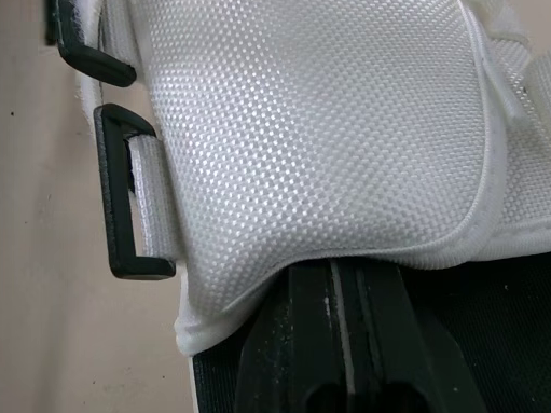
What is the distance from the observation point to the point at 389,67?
80 mm

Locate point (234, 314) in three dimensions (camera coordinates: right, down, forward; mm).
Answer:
(-7, 19, 75)

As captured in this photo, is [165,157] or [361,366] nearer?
[361,366]

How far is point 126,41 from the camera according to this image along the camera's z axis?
0.086 m

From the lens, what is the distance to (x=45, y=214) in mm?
119

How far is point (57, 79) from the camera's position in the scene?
0.145 m

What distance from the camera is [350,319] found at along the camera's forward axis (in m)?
0.060

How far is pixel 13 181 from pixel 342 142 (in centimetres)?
10.3

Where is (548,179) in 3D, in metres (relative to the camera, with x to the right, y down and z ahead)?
(0.058, -0.006, 0.087)

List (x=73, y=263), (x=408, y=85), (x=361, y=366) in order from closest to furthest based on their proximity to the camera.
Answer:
(x=361, y=366), (x=408, y=85), (x=73, y=263)

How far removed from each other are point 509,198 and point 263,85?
2.07 inches

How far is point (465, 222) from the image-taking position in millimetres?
72

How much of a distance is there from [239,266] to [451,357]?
3.5cm

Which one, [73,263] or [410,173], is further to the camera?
[73,263]

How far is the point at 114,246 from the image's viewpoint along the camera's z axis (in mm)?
69

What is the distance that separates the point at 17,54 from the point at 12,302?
94mm

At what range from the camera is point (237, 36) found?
0.080m

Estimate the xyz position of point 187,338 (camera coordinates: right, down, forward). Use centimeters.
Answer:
(-1.7, 2.5, 8.1)

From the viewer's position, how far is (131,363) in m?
0.094

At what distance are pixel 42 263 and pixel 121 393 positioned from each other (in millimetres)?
41

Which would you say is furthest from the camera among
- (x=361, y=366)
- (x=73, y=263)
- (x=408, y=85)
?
(x=73, y=263)

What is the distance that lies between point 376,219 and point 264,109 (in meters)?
0.027

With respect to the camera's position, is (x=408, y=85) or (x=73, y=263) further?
(x=73, y=263)
